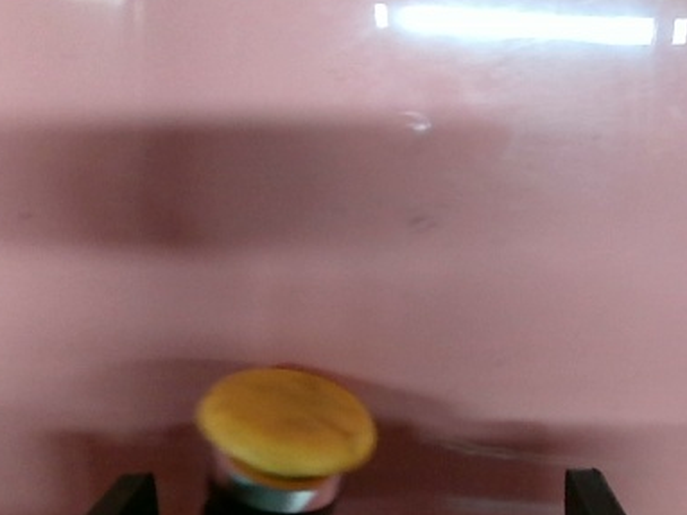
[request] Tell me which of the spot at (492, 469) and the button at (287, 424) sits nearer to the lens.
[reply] the button at (287, 424)
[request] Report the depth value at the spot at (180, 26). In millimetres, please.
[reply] 156 mm
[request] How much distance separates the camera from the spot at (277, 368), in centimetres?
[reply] 16.8 cm
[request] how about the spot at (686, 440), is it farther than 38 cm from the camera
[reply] no
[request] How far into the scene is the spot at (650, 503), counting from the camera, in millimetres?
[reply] 169 mm
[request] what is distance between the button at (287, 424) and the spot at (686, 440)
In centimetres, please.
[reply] 9.8 cm
